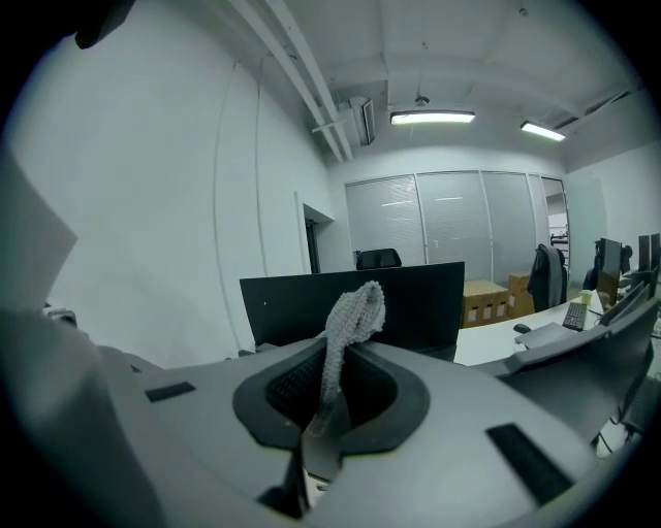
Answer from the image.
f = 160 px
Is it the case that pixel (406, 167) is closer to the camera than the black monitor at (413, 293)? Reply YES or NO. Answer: NO
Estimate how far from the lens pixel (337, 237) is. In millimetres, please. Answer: 2632 millimetres
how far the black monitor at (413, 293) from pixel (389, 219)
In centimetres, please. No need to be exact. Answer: 230 centimetres
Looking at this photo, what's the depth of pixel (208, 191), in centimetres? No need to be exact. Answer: 59 centimetres
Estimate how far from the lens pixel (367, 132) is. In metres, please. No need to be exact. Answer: 2.01 metres
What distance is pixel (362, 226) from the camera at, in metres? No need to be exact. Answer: 2.52 metres
